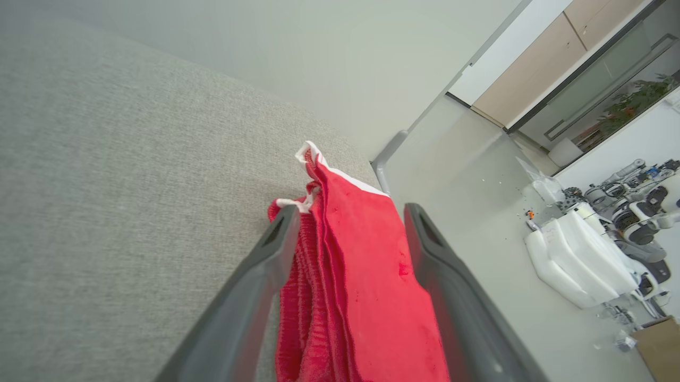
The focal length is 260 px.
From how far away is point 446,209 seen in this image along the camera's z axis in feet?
4.22

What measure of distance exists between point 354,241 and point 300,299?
4.8 cm

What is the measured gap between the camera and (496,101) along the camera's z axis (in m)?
3.25

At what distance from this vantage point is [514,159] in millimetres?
2770

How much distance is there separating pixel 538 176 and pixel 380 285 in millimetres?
3521

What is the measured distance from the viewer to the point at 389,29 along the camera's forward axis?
60.1cm

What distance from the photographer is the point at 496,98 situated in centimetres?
321.7

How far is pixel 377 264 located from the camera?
0.569 ft

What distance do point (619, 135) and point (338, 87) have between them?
12.172 ft

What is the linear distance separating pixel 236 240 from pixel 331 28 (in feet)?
1.84

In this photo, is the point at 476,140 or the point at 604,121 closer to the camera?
the point at 476,140

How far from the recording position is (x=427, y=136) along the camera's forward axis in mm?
1822

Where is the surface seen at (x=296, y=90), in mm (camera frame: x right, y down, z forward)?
(-109, -255, 669)

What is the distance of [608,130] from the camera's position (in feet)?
11.55

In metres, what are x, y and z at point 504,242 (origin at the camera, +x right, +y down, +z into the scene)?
(0.875, 0.277, 1.377)

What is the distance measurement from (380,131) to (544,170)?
3561 millimetres

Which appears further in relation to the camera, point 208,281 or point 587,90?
point 587,90

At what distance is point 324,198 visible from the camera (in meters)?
0.16

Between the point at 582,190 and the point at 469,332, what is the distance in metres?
3.99

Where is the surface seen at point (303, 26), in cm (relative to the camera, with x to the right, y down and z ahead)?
(-7.7, -35.2, 55.5)

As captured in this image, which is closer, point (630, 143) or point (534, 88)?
point (630, 143)

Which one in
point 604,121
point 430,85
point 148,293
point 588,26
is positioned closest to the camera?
point 148,293

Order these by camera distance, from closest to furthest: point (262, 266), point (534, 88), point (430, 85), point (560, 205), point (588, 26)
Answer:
point (262, 266) → point (430, 85) → point (560, 205) → point (588, 26) → point (534, 88)
